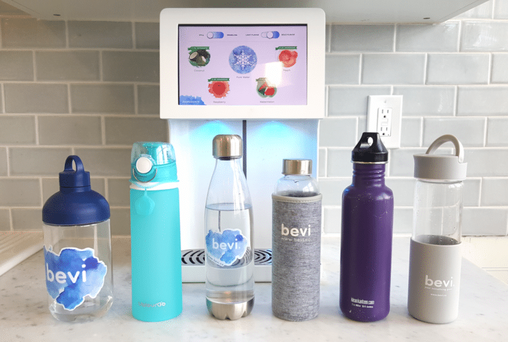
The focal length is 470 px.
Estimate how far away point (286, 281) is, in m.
0.644
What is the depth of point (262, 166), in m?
0.795
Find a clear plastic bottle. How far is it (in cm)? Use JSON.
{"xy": [229, 234], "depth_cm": 64.9}
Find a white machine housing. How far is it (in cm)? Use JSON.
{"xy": [249, 124], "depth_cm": 78.8}
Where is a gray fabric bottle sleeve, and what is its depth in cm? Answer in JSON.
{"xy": [296, 256], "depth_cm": 63.9}
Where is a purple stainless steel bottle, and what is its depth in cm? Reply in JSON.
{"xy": [366, 234], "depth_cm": 63.4}
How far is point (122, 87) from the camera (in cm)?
97.0
